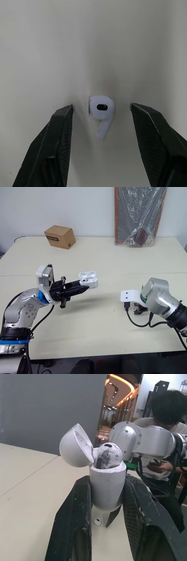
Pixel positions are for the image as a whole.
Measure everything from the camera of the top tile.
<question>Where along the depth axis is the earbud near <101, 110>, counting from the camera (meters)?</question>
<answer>About 0.098 meters from the camera.</answer>
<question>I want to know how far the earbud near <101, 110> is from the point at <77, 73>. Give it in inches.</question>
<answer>Approximately 1.1 inches.</answer>
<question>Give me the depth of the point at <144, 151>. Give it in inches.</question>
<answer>About 3.2 inches from the camera.</answer>
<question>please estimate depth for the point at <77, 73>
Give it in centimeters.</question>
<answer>I'd estimate 9.5 centimeters.</answer>
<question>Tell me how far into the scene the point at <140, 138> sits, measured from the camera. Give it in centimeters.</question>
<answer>The depth is 8.7 centimeters.</answer>
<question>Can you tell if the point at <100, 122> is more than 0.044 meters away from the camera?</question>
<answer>Yes</answer>
